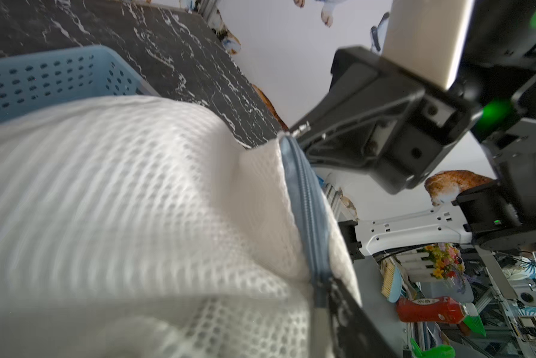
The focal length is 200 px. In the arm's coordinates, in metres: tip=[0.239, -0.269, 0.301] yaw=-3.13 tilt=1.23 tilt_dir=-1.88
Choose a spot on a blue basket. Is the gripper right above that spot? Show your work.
Blue basket: pixel (51, 78)
Where the gripper would land: (281, 290)
Offset right in the picture ≈ -0.209 m
Offset up in the picture ≈ 0.247 m
Picture right, in the arm's axes = (cos(yaw), sin(yaw)) = (cos(-3.13), sin(-3.13)) = (-1.000, -0.012)
Picture up, in the arm's axes = (-sin(yaw), cos(yaw)) = (0.012, -1.000)
Move = offset right * picture right + offset up * picture up = -0.209 * (-1.000, -0.012) + 0.247 * (0.012, -1.000) = (0.212, -0.244) m
Target = tip + move = (0.239, -0.269) + (0.212, -0.244) = (0.451, -0.513) m
Length of the move = sqrt(0.212^2 + (-0.244)^2) = 0.323 m
Lined up (within 0.02 m)? 0.323 >= 0.02, so no
